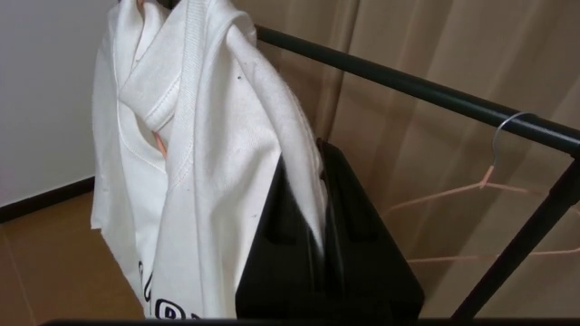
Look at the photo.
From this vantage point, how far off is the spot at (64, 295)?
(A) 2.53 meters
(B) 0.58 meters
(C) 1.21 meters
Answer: (C)
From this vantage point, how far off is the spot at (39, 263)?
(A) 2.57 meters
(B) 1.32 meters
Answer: (B)
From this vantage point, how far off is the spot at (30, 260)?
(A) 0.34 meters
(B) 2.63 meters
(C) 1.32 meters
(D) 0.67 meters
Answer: (C)
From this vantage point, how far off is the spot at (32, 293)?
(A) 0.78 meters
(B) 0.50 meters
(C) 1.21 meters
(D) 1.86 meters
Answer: (C)
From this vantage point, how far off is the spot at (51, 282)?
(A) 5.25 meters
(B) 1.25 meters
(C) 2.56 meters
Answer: (B)
